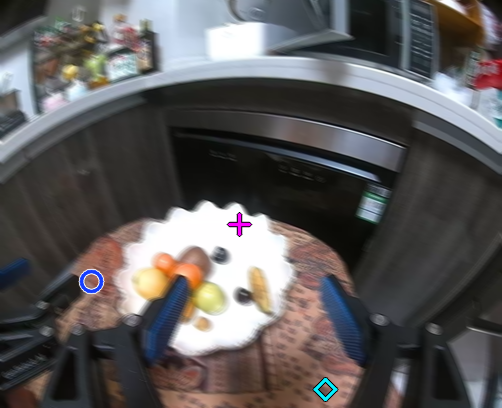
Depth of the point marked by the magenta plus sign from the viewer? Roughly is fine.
399 mm
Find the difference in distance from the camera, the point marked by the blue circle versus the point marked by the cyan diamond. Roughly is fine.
142 mm
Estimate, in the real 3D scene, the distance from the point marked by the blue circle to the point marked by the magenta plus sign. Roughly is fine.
347 mm
